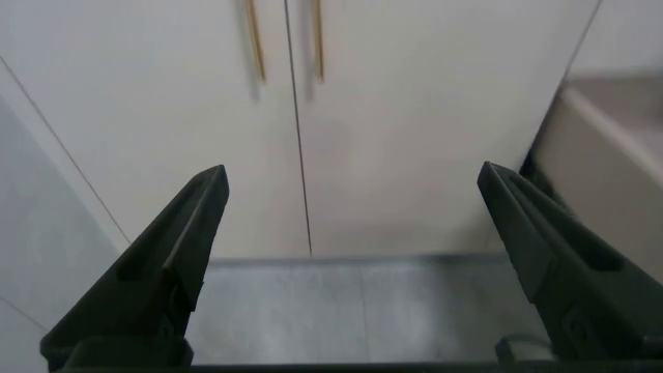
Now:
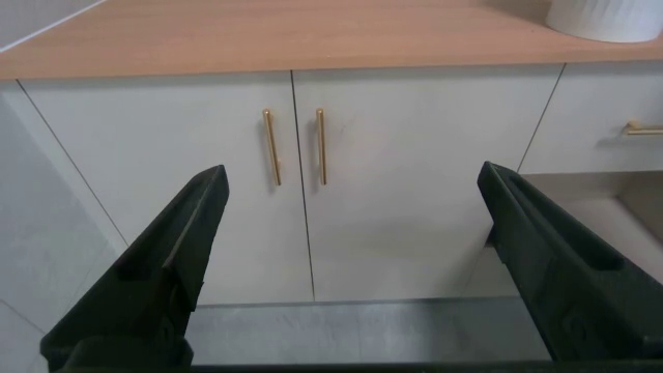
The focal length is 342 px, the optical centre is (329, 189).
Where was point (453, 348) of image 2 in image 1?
[472, 312]
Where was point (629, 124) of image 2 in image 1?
out of view
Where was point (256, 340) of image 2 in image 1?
[245, 307]
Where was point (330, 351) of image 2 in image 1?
[331, 318]
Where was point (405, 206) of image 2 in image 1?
[420, 120]
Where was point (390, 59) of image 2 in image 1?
out of view
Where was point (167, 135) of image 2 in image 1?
[116, 4]
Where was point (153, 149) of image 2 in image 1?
[101, 28]
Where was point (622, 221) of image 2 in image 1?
out of view
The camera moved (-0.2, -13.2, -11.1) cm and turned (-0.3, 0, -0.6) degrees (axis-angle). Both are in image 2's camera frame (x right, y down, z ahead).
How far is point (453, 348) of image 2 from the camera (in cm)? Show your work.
Match in image 1: (472, 312)
Lens distortion: small
With the camera's turn undone = (472, 312) rotated by (0.3, 0, 0.6) degrees = (470, 311)
Shift in y = 311 − 348 = -37 px
Pixels from centre = 311 − 189 = 122 px
Depth = (focal length × move down − pixels from centre × move ahead) ÷ shift = (342 × (-13.2) − 122 × (-11.1)) ÷ (-37) = (-4514.4 − (-1354.2)) ÷ (-37) = -3160.2 ÷ (-37) = 85.4 cm
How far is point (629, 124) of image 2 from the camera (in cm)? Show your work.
Match in image 1: out of view, so can't triangulate
Depth by eye ≈ 50.1 cm
